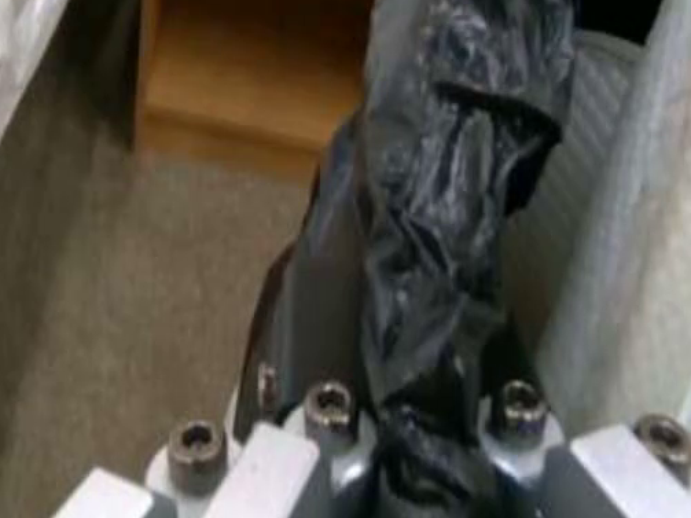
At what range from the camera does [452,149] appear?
106 millimetres

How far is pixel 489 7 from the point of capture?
111 mm

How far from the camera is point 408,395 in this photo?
96 millimetres

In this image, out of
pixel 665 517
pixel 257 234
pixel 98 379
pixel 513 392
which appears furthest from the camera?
pixel 257 234

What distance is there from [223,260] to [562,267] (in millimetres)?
754

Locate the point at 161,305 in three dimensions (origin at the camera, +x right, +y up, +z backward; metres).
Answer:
(-0.220, -0.041, -0.798)

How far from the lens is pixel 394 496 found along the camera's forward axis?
0.310 feet

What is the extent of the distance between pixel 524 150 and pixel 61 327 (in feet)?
2.38

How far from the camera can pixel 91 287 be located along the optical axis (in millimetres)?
781

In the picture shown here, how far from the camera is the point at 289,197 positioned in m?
0.95

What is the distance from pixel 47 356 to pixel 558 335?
701 millimetres

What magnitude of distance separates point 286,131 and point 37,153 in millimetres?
324

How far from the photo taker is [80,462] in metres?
0.67

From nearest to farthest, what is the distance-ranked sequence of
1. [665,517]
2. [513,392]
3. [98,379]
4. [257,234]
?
[665,517], [513,392], [98,379], [257,234]

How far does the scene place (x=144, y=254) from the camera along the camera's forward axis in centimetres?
82.6

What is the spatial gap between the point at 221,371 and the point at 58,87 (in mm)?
401

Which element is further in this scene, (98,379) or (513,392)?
(98,379)

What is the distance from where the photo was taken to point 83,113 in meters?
0.91

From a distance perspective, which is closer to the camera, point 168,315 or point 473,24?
point 473,24

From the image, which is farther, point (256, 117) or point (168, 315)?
point (256, 117)

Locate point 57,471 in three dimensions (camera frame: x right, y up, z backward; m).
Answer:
(-0.289, -0.159, -0.663)

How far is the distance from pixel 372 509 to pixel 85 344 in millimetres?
713

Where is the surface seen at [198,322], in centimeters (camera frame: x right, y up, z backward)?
(-17.7, -5.6, -80.4)
